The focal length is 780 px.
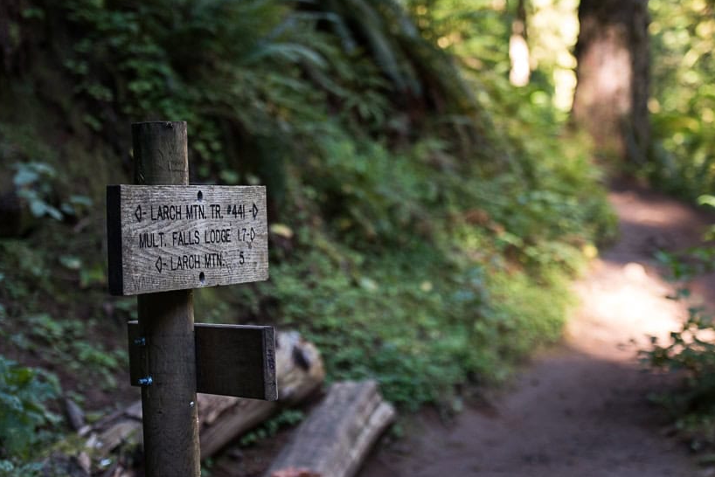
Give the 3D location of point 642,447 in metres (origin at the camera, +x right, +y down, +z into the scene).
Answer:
(2.26, 1.66, 6.12)

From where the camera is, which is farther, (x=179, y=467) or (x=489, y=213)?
(x=489, y=213)

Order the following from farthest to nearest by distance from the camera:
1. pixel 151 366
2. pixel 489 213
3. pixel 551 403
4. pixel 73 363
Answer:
pixel 489 213, pixel 551 403, pixel 73 363, pixel 151 366

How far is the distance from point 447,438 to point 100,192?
353 cm

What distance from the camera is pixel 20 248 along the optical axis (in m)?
5.63

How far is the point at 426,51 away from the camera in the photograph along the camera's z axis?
1209 centimetres

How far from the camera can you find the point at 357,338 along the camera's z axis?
7100mm

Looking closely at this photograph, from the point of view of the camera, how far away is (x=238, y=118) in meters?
7.64

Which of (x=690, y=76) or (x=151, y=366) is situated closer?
(x=151, y=366)

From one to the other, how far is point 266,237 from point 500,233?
7.71m

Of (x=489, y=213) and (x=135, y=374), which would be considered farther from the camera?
(x=489, y=213)

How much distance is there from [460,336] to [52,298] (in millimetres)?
3869

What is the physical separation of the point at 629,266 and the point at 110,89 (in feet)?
24.5

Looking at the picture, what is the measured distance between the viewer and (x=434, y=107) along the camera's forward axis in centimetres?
1227

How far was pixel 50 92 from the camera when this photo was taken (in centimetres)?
647

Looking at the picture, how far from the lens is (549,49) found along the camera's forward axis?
2736 centimetres

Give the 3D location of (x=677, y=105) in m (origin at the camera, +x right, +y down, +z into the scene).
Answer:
(11.77, -4.90, 28.22)

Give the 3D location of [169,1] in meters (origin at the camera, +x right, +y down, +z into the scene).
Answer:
(-1.82, -2.30, 7.53)

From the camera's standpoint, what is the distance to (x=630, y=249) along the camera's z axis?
39.3 feet

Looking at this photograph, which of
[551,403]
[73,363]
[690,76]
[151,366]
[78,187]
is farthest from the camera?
[690,76]

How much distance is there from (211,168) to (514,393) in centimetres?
363

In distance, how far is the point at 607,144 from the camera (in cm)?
1537

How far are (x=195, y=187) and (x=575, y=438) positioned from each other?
499cm
